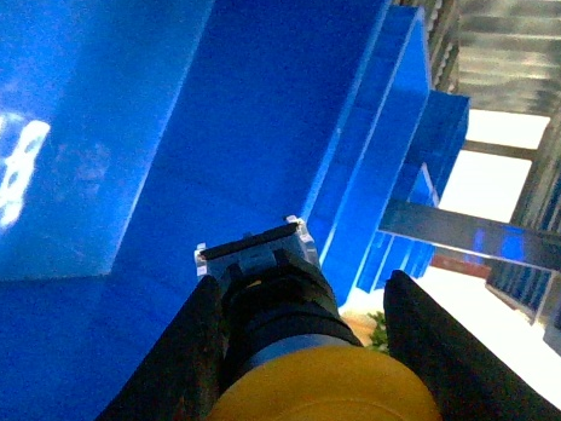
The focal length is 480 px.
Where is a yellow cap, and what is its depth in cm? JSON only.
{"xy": [321, 407], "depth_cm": 6.5}
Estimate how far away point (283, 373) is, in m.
0.068
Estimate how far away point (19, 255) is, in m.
0.338
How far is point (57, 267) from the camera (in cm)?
36.8
